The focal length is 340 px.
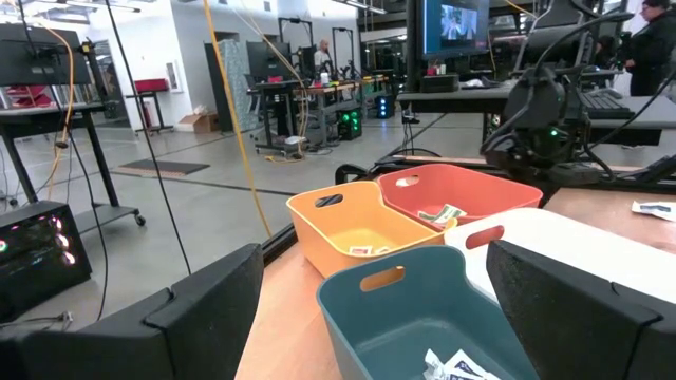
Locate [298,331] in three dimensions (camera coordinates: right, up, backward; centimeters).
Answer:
(-4.5, -14.6, -35.9)

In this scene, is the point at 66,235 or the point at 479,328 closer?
the point at 479,328

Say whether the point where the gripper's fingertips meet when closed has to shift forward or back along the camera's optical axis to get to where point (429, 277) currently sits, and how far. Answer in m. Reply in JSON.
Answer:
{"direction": "forward", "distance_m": 0.222}

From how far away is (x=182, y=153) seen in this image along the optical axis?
4.048 meters

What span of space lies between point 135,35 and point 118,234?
3.729 meters

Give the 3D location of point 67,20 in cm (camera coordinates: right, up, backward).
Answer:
(-334.5, 211.5, -413.3)

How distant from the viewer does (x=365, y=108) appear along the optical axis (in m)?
4.685

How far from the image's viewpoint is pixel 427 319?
1.121 feet

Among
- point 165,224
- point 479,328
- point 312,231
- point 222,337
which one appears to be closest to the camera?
point 222,337

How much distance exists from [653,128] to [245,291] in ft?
3.229

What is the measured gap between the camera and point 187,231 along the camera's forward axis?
2.118 metres

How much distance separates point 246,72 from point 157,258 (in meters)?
2.777

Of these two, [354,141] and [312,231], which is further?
[354,141]

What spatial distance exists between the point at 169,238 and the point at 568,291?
2.336 metres

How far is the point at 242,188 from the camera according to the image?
110.81 inches

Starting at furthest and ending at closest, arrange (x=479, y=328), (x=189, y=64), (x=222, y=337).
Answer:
(x=189, y=64) → (x=479, y=328) → (x=222, y=337)

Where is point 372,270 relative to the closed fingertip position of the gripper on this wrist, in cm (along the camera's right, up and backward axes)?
(1.8, -5.0, -19.5)

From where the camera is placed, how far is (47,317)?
4.912 ft

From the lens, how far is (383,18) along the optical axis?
4532mm

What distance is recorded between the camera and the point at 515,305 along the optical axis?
9.1 centimetres

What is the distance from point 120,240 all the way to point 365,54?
3.704 m

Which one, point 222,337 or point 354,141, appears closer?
point 222,337

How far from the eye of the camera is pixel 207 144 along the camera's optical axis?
4450 mm

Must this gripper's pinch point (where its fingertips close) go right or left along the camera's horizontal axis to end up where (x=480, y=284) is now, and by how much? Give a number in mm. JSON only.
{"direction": "right", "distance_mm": 113}

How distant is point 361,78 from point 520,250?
4373mm

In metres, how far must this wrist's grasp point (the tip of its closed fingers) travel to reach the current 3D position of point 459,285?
0.243

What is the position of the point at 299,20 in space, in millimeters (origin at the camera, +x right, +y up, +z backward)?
(-545, 2276, -4473)
